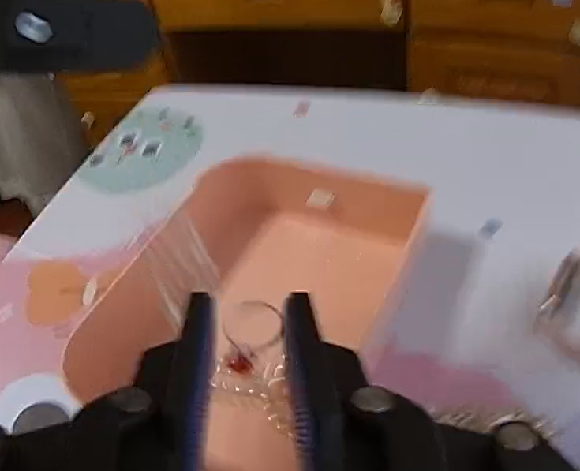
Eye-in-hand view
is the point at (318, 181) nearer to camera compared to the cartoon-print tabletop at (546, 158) Yes
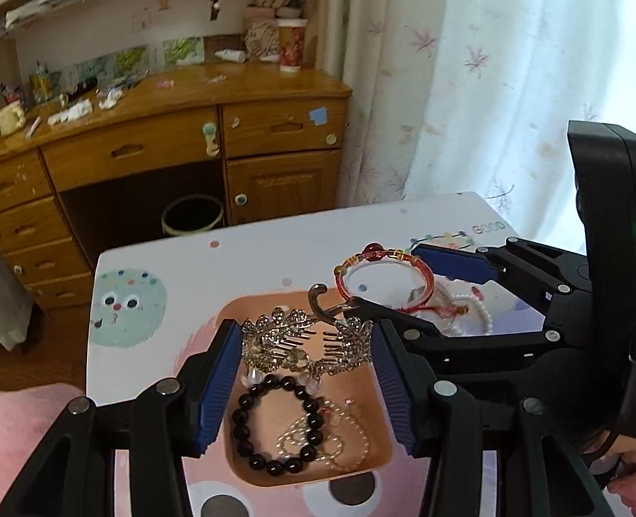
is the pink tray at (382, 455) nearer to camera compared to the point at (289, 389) Yes
